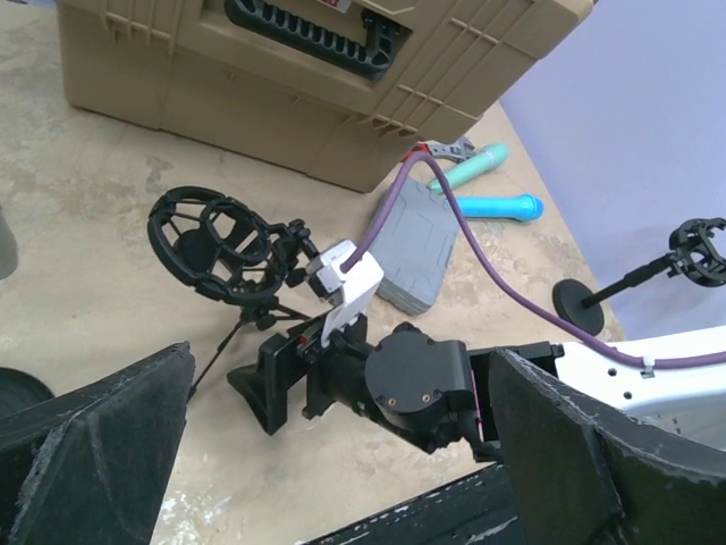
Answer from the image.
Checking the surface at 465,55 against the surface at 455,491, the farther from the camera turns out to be the surface at 455,491.
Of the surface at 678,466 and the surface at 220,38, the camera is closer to the surface at 678,466.
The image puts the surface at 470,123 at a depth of 20.6 inches.
